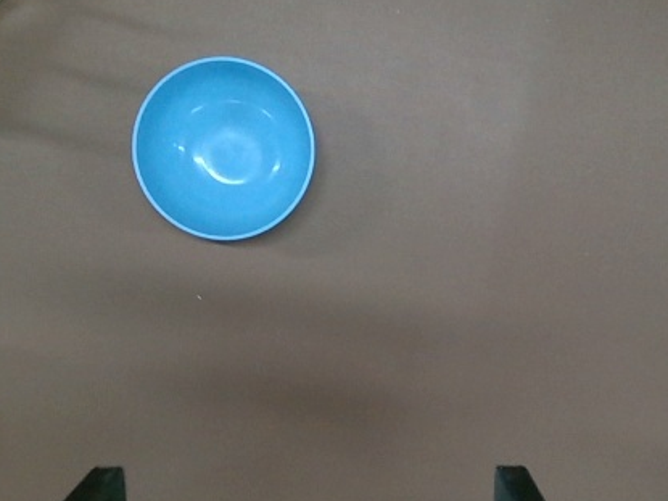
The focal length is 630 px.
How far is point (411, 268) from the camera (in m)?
0.528
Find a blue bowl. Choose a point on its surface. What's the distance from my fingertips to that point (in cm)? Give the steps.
Where the fingertips would meet: pixel (312, 480), depth ≈ 16.4 cm
Blue bowl: pixel (222, 139), depth ≈ 49.6 cm
Forward = object depth − fingertip depth = 49.6 − 16.4 = 33.2 cm
Right of the fingertips ≈ -9.2 cm
Down from the fingertips ≈ -14.6 cm
Total distance = √(forward² + right² + down²) = √(33.2² + (-9.2)² + (-14.6)²) = 37.4 cm
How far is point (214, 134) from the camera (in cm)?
49.5
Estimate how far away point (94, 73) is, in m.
0.502
